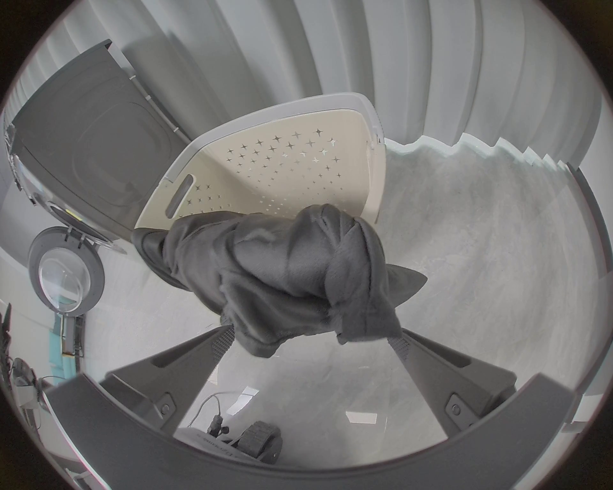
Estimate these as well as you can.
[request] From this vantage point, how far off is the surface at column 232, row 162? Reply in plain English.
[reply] From where the picture was taken, the surface at column 232, row 162 is about 13.8 in away.
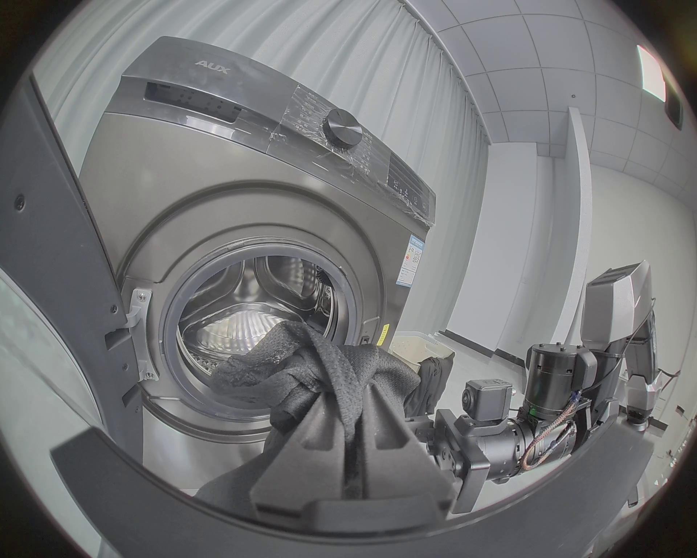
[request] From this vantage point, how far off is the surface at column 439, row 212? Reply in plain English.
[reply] From where the picture was taken, the surface at column 439, row 212 is about 56.7 in away.
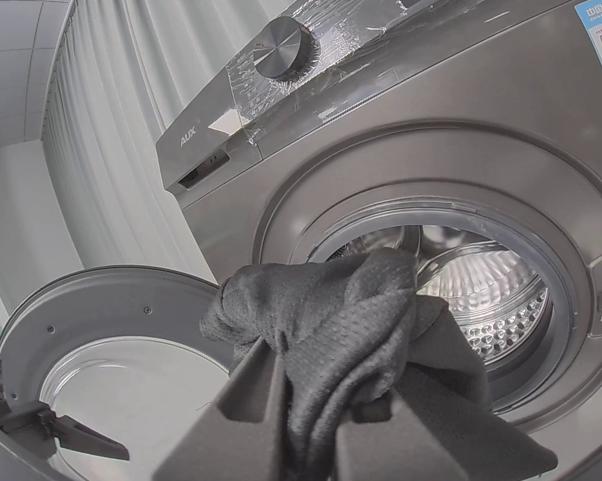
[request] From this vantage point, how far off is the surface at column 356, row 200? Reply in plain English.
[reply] From where the picture was taken, the surface at column 356, row 200 is about 10.0 in away.
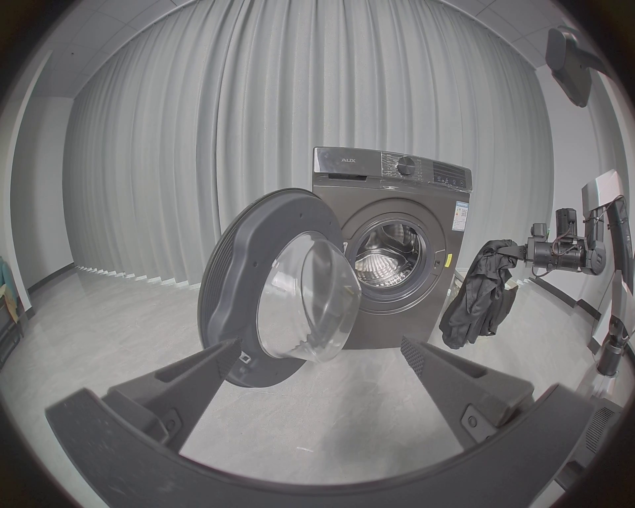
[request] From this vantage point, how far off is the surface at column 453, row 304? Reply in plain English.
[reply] From where the picture was taken, the surface at column 453, row 304 is about 16.6 in away.
